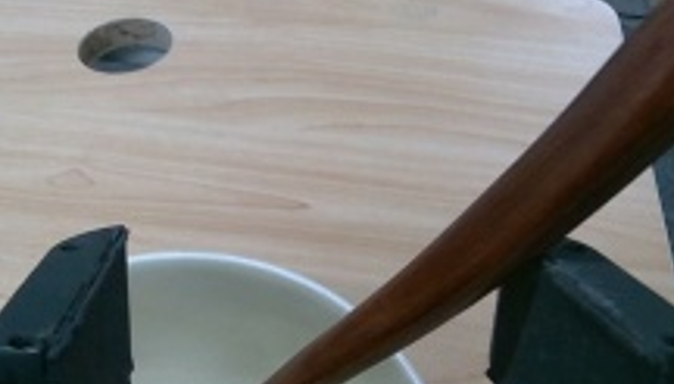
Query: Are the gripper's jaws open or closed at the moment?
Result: The gripper is open, with a wide gap between its two jaws.
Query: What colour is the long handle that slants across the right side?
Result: Dark brown
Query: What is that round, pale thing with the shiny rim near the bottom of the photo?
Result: It looks like a bowl.
Query: Quick one: how much further out is point [207, 220] than the dark wooden spoon at pixel [469, 245] (inches)?
Result: approx. 7.2 in
Query: Could you tell me how far apart point [173, 201] and point [472, 235] really are (inches)?
Result: approx. 8.2 in
